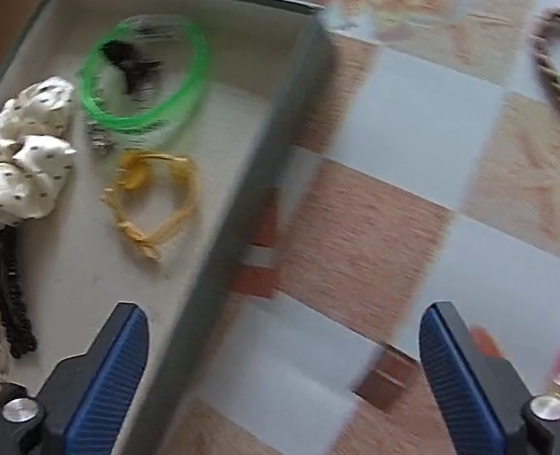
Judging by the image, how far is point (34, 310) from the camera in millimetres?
262

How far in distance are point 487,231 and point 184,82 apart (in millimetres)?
162

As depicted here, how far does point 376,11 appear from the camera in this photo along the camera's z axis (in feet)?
0.769

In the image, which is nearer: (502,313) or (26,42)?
(502,313)

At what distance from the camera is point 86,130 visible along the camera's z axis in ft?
0.905

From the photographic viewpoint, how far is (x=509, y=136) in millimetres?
198

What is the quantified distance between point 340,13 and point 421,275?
143 millimetres

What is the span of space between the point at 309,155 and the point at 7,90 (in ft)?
0.717

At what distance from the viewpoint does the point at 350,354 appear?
0.203 meters

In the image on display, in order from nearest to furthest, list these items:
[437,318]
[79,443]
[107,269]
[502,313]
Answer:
[79,443] < [437,318] < [502,313] < [107,269]

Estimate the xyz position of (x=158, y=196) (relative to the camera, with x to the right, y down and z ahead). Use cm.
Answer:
(-6.3, -1.5, 24.8)

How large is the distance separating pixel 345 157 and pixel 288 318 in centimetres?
7.8

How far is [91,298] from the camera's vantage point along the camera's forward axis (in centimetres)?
24.9

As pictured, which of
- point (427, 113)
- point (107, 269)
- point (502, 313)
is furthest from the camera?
point (107, 269)

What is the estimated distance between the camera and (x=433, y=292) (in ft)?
0.643

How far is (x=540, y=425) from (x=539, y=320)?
0.121 metres

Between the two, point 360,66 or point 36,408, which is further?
point 360,66

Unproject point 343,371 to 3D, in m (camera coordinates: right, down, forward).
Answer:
(0.027, 0.062, 0.202)

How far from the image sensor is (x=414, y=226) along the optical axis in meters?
0.205

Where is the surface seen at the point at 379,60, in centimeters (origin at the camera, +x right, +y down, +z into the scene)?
(4.9, -8.2, 22.8)

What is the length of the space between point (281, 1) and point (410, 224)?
119 millimetres

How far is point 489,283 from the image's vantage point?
18.9cm

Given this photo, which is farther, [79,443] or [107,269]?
[107,269]
